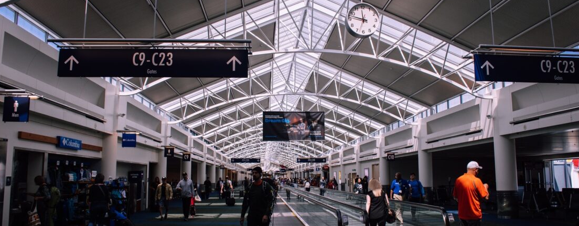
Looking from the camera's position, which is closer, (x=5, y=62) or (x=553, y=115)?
(x=5, y=62)

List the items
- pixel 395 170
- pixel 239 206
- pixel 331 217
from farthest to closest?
1. pixel 395 170
2. pixel 239 206
3. pixel 331 217

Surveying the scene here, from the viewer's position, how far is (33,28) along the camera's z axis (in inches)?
470

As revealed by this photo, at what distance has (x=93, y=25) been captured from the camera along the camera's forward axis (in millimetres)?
13358

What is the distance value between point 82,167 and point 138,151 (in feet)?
20.6

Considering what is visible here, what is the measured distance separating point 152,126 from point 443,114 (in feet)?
54.5

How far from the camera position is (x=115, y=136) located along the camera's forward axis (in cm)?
1689

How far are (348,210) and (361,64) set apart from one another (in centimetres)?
1566

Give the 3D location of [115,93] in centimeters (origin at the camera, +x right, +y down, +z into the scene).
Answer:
(-714, -82, 1709)

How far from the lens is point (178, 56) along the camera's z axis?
8419 millimetres

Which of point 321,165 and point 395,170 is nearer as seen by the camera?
point 395,170

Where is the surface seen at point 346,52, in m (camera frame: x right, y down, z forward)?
(2.61, -2.77, 19.09)

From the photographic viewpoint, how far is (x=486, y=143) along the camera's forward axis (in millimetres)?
21483

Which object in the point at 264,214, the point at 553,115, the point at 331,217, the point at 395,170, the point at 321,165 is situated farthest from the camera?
the point at 321,165

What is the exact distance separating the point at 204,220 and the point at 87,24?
7.59m

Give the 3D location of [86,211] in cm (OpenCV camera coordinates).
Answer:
(-646, 314, 1332)

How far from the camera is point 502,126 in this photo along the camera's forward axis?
1700 cm

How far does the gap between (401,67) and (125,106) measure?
45.5 ft

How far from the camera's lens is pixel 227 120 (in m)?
41.3

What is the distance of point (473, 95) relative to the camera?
61.0 feet

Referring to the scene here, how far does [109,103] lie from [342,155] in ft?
118

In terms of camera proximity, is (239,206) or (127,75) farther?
(239,206)

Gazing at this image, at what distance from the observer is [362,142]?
40672 millimetres
